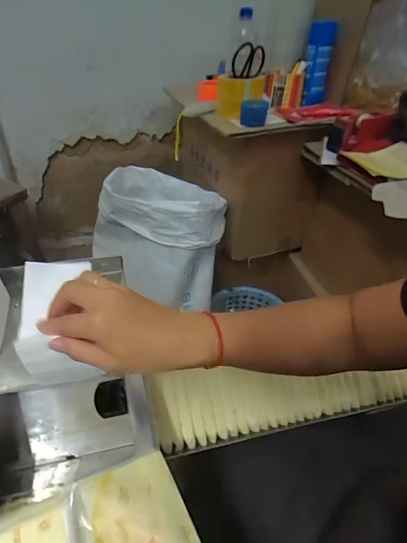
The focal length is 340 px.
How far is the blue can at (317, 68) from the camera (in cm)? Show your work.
Opposite edges: (325, 19), (308, 106)
Physical size ≈ 23.1 cm
Apparent size = √((325 − 308)² + (106 − 19)²) = 89 px
Depth = focal length × physical size / apparent size = 340 × 23.1 / 89 = 88.2 cm
